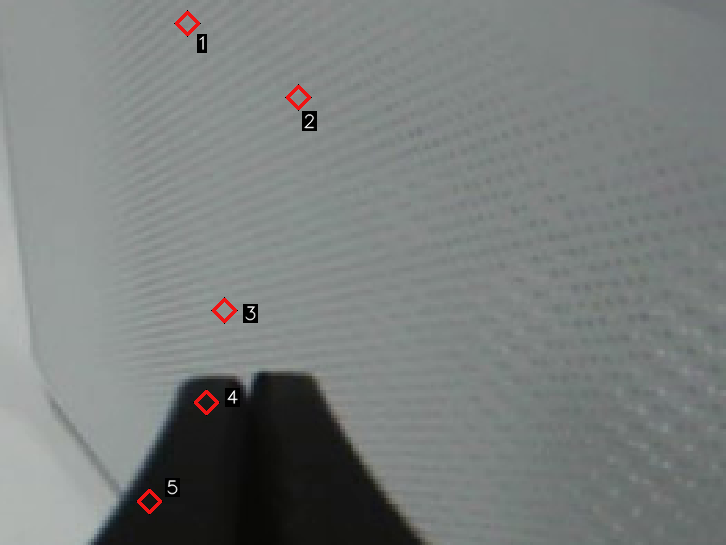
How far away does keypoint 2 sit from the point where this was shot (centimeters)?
approx. 17.2 centimeters
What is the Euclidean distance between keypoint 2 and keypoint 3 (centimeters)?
approx. 6.1 centimeters
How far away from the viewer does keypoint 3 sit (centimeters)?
approx. 22.2 centimeters
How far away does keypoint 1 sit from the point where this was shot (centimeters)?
approx. 18.6 centimeters
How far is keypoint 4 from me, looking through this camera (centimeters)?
approx. 11.0 centimeters
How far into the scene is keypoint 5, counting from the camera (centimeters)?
approx. 9.3 centimeters
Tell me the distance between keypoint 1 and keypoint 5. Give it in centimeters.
approx. 10.9 centimeters
